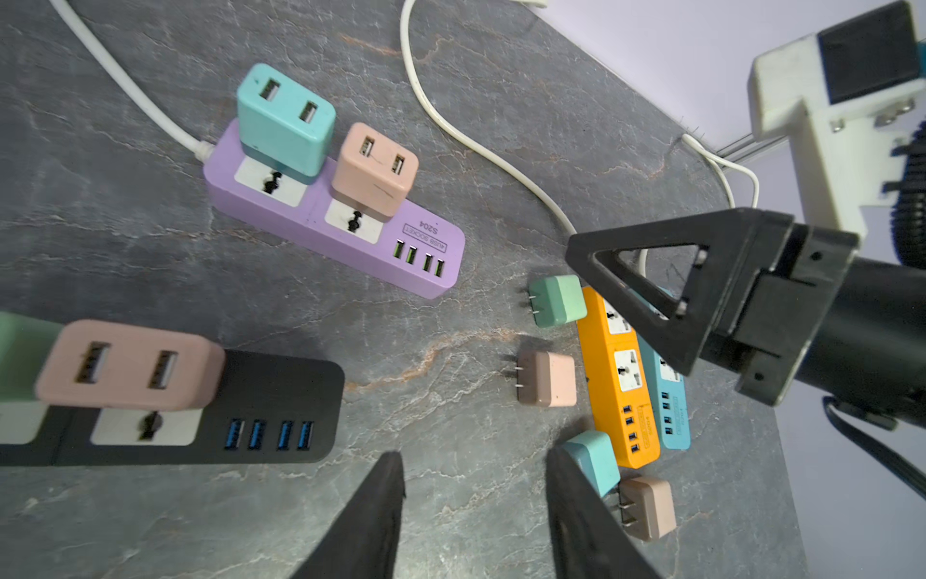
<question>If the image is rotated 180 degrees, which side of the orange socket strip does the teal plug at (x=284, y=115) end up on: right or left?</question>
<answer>right</answer>
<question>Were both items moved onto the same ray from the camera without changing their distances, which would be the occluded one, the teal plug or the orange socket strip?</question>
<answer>the orange socket strip</answer>
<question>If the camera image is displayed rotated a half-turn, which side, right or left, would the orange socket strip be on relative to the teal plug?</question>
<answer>left</answer>
